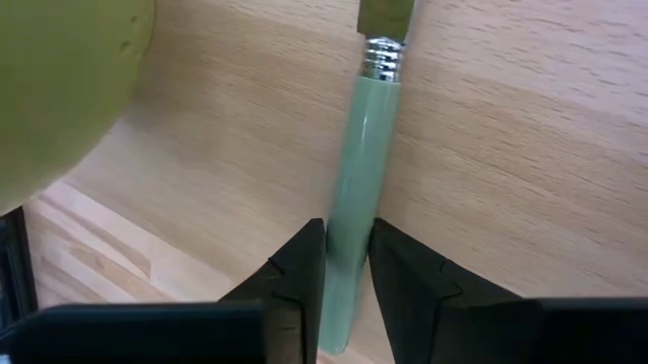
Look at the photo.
Operator: Plotting raw top-origin pixel (x, y) centers on a standard y-up chart, which point sits nearer the chart's top, the metal collar at 384,55 or the slim pale-green knife handle at 367,152?
Robot: The slim pale-green knife handle.
Operator: If the photo were a map with north at the top, would the slim pale-green knife handle at 367,152 be north of the metal collar at 384,55?
Robot: No.
